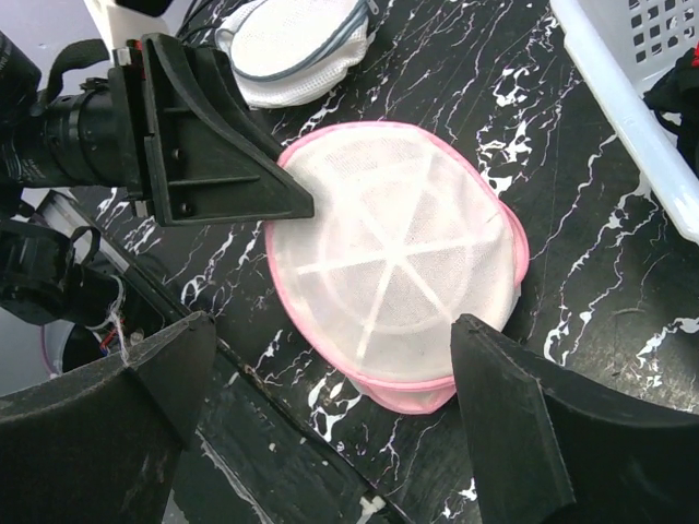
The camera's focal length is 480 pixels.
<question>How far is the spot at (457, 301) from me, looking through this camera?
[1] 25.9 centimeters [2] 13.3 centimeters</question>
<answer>1</answer>
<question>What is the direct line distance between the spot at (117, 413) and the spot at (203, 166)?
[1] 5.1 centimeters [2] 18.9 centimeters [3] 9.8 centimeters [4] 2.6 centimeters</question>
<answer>2</answer>
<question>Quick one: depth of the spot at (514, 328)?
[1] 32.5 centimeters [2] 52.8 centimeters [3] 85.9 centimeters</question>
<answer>1</answer>
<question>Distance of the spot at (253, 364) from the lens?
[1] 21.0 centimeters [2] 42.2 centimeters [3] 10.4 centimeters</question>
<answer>2</answer>
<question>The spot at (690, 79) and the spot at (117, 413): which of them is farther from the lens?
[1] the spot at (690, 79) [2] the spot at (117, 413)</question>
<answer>1</answer>
